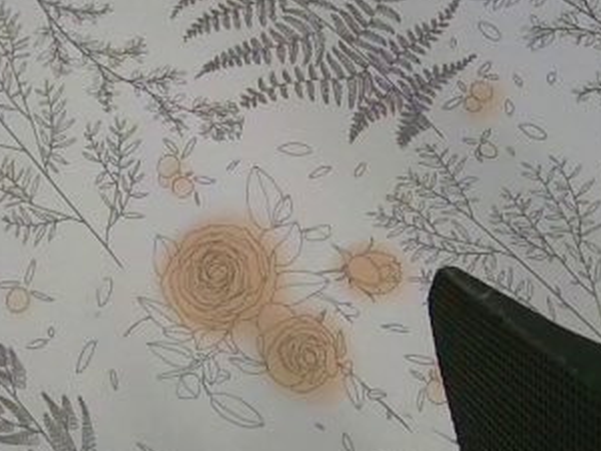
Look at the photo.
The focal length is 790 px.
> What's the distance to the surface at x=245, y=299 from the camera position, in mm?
291 millimetres.
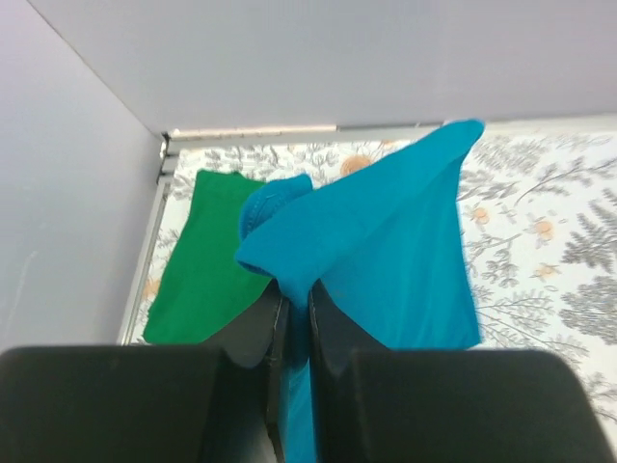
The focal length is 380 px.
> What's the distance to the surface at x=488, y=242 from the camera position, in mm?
367 millimetres.
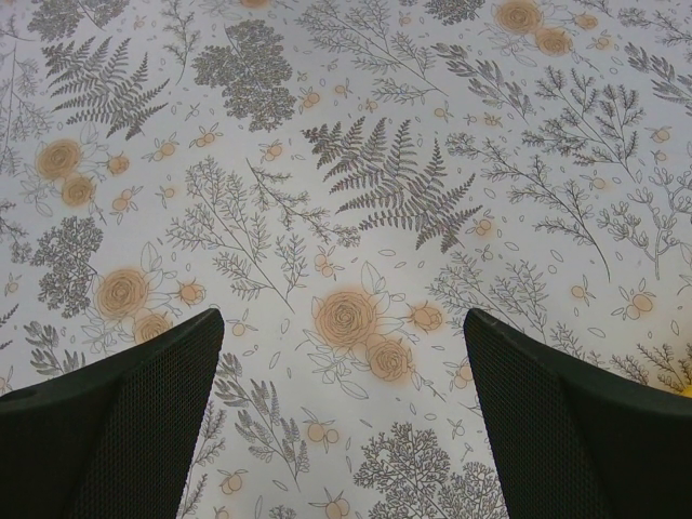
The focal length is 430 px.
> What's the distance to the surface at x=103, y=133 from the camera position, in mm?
372 millimetres.
